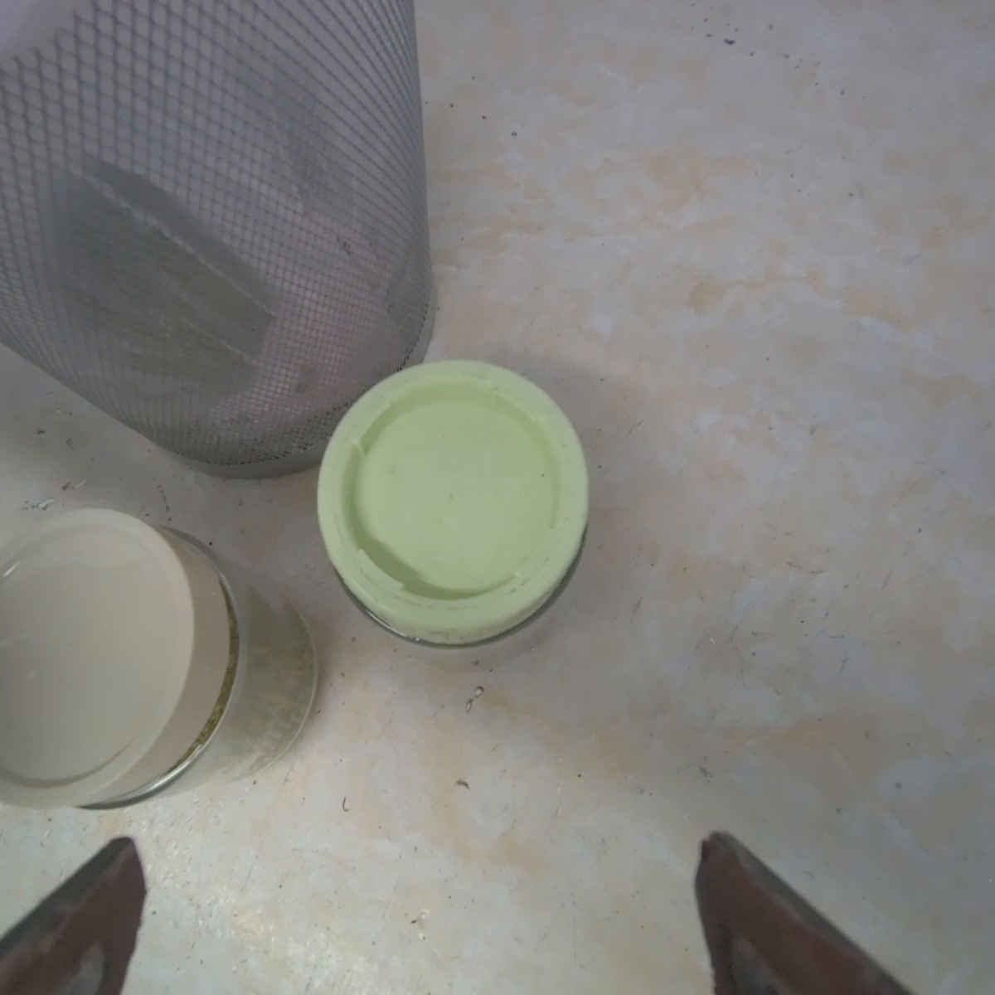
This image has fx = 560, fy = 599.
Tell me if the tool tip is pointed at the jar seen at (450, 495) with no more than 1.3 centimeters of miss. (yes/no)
No.
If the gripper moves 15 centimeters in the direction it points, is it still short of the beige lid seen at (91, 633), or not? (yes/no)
No.
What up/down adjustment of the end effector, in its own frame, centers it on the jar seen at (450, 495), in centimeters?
It's 2.5 centimeters up in the gripper's frame.
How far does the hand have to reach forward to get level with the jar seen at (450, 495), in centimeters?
8.4 centimeters forward.
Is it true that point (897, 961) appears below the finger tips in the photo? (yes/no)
Yes.
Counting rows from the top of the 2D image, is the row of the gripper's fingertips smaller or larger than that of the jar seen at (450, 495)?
The row number is larger for the gripper's fingertips.
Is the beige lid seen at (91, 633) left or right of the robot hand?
Left, judging by the image.
